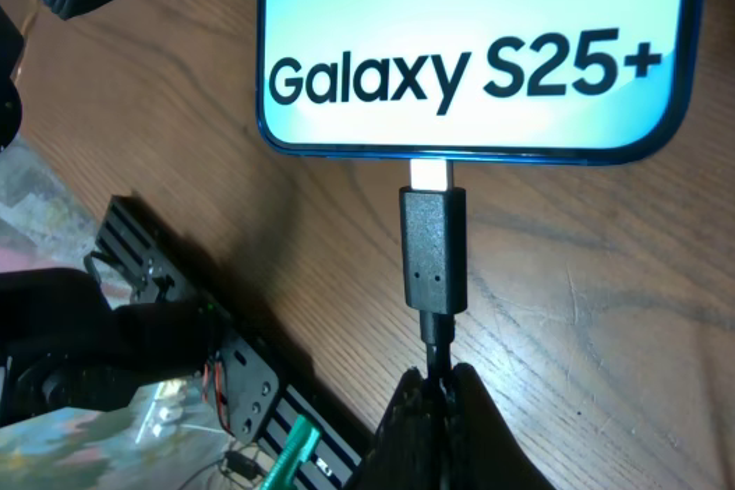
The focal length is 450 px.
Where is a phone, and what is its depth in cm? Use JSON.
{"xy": [532, 76], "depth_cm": 6.7}
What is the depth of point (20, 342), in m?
0.254
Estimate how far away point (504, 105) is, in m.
0.069
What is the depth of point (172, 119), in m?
0.457
